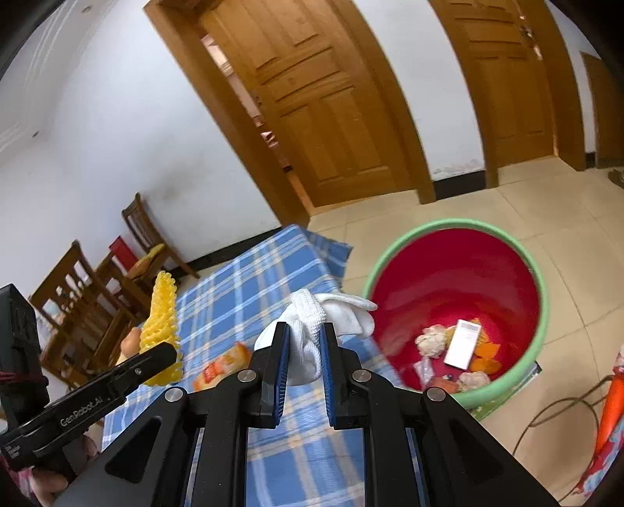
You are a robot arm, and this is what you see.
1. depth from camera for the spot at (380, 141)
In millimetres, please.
1270 millimetres
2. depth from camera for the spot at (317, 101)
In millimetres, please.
1219 millimetres
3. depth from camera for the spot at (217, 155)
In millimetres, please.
1297 millimetres
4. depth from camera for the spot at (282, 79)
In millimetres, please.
1168 millimetres
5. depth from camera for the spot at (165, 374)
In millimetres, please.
154 millimetres
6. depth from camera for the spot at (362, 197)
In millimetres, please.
1606 millimetres
